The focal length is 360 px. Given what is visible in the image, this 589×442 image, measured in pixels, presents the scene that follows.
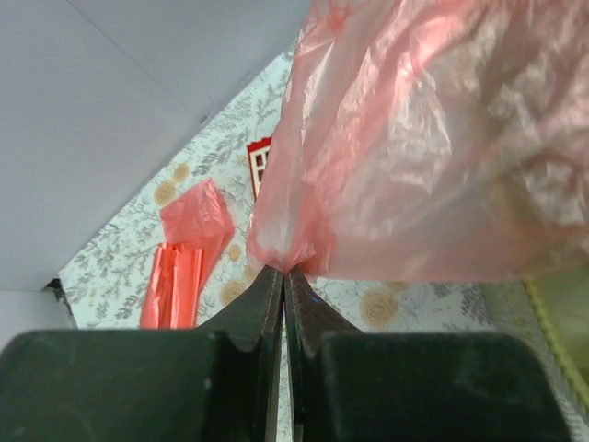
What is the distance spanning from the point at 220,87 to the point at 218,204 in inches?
7.09

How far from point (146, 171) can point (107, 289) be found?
191 millimetres

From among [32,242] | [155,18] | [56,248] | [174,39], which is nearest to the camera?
[155,18]

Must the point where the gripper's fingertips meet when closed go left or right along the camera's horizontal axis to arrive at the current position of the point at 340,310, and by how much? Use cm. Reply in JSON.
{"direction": "right", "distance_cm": 6.1}

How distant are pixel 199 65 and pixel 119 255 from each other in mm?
307

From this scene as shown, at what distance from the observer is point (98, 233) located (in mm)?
586

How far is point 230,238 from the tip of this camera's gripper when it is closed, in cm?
34.5

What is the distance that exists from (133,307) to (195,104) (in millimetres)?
309

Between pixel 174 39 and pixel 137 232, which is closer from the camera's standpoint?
pixel 174 39

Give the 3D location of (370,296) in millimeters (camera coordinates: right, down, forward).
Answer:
(92, 80, 398)

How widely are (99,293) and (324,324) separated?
56.5cm

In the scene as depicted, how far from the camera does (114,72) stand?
432 mm

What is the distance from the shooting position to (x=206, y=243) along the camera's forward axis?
49.2 centimetres

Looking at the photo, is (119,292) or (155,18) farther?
(119,292)

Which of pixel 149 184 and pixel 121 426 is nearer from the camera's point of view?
pixel 121 426

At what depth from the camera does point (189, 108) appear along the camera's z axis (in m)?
0.527

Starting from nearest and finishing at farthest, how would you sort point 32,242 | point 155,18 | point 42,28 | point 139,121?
point 42,28, point 155,18, point 139,121, point 32,242

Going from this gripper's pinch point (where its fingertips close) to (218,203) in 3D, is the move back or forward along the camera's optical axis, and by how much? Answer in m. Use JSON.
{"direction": "forward", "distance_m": 0.344}

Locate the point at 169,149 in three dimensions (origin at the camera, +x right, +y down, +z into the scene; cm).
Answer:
(-18.2, -11.6, 55.9)

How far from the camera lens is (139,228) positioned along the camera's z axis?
1.819 feet

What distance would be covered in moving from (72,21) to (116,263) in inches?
13.01

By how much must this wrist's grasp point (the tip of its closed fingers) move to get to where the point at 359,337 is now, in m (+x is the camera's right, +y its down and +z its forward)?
(0.008, -0.007, -0.116)

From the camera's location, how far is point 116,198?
1.862 feet

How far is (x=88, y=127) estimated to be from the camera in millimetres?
462

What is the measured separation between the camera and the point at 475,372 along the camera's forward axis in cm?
3.2

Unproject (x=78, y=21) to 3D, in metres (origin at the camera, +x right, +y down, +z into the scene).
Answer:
(-0.220, -0.213, 0.375)

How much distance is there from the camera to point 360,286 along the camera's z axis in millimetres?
406
